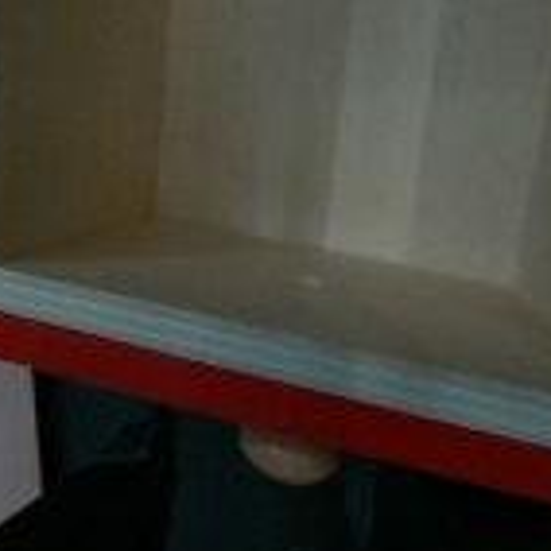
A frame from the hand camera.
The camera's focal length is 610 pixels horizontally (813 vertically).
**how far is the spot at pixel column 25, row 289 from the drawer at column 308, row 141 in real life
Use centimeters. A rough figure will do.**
9

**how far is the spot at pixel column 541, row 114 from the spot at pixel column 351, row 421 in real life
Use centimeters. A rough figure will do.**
10

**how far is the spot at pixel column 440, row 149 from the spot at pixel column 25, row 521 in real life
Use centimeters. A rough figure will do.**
12

